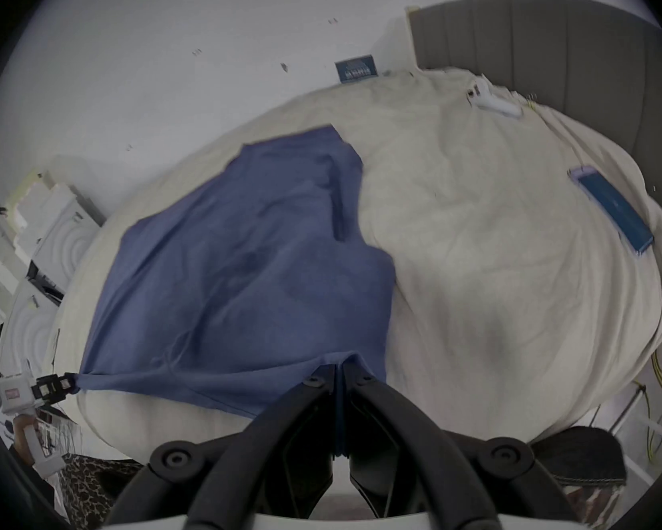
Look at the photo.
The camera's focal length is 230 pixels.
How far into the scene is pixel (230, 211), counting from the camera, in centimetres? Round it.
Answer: Approximately 33 centimetres.
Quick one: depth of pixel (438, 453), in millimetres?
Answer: Estimated at 41 millimetres.
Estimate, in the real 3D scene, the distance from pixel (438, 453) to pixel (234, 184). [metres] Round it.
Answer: Just about 0.43 metres.
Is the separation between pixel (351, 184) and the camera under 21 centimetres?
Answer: no
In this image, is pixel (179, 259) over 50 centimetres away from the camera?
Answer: no
